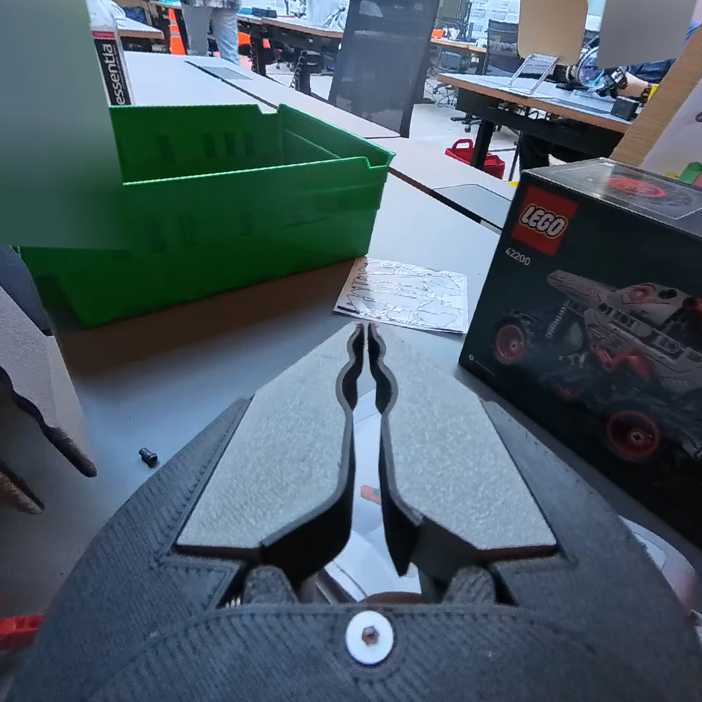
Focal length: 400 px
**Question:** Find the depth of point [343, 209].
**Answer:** approx. 369 mm

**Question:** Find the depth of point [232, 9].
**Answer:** approx. 3085 mm

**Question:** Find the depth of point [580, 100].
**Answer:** approx. 1753 mm

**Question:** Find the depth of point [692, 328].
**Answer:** approx. 174 mm

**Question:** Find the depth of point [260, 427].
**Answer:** approx. 88 mm

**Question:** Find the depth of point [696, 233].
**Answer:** approx. 165 mm

